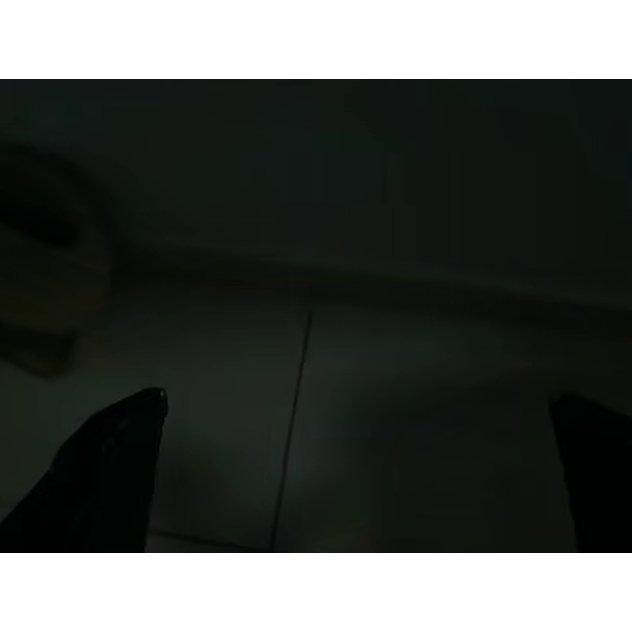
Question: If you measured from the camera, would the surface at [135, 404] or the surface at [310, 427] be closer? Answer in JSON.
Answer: {"value": "surface at [135, 404]"}

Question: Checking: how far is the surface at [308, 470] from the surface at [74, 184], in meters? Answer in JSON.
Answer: {"value_m": 0.328}

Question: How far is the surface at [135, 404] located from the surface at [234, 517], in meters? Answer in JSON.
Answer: {"value_m": 0.555}

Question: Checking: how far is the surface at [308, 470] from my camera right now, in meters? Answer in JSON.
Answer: {"value_m": 0.631}

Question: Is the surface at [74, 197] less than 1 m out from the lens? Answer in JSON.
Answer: {"value": true}

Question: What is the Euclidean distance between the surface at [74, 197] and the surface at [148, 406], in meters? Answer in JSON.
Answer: {"value_m": 0.432}

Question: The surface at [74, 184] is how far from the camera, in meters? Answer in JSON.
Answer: {"value_m": 0.492}

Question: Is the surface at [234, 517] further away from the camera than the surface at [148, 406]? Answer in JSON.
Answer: {"value": true}

